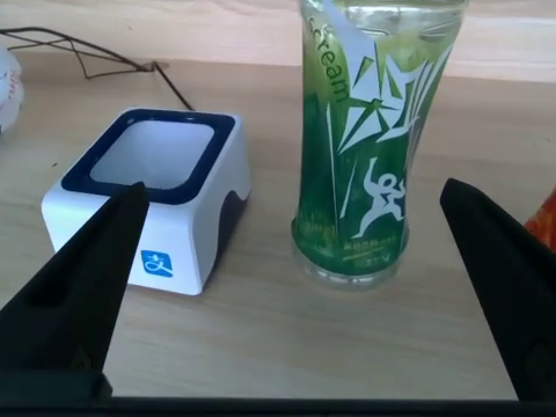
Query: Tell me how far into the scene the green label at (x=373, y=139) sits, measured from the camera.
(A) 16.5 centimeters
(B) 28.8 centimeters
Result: A
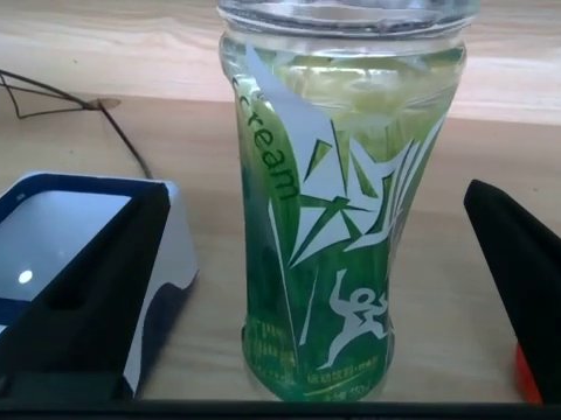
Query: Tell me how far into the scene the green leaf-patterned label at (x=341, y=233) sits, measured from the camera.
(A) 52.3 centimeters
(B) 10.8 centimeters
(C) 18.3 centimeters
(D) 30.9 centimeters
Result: B
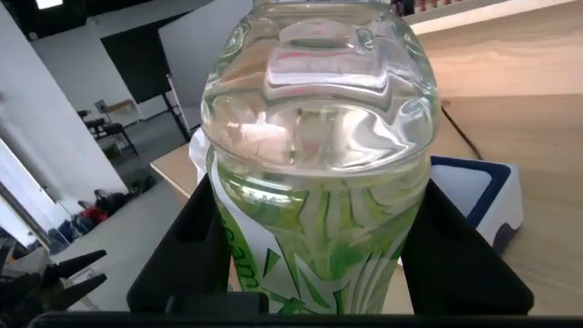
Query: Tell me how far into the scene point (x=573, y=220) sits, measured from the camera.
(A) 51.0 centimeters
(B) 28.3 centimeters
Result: B
